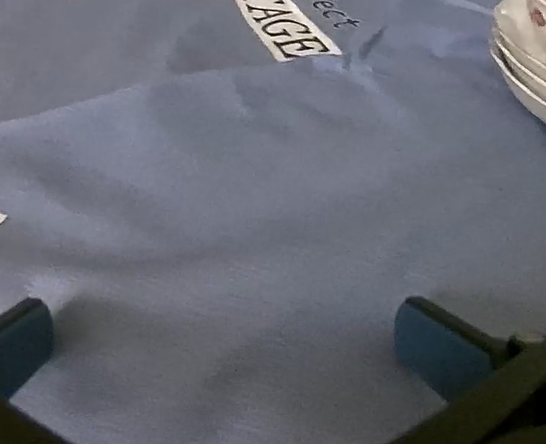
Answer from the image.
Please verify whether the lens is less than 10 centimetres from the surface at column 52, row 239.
no
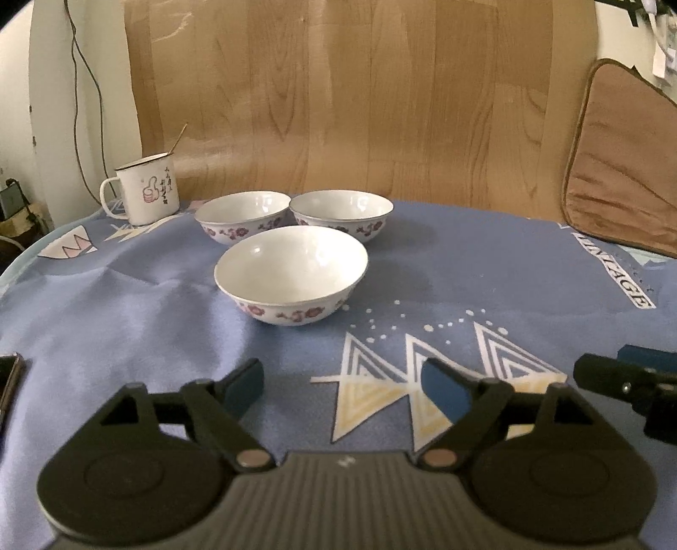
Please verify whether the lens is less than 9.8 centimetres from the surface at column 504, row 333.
no
